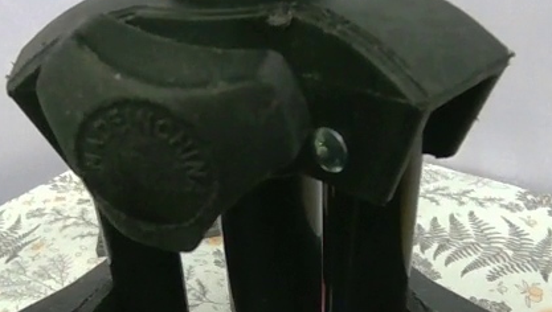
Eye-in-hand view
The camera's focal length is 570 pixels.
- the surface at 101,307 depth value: 10 cm
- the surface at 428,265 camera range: 51 cm
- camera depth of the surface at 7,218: 66 cm
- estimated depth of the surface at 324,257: 9 cm
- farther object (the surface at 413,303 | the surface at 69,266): the surface at 69,266
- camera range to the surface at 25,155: 76 cm
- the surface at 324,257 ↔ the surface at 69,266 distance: 53 cm
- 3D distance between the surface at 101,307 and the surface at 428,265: 46 cm
